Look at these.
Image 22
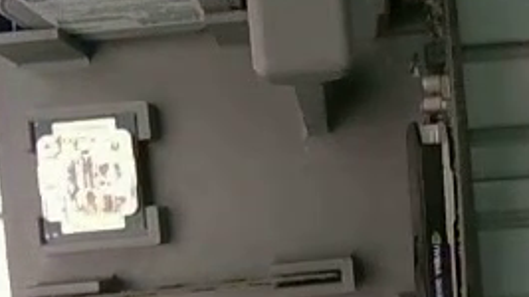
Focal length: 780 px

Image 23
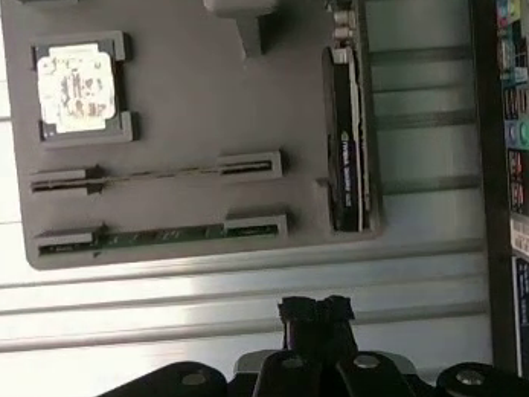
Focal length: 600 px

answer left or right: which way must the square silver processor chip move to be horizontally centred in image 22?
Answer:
right
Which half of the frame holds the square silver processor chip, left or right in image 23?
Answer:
left
